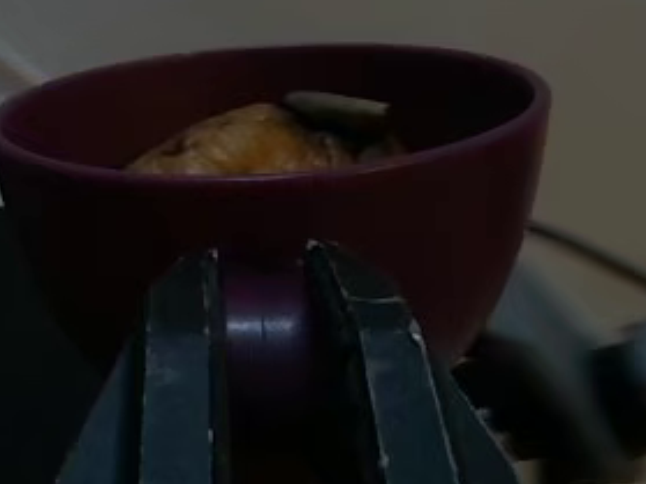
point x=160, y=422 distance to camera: 75 mm.
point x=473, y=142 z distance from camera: 130 mm.
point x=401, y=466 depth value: 73 mm.
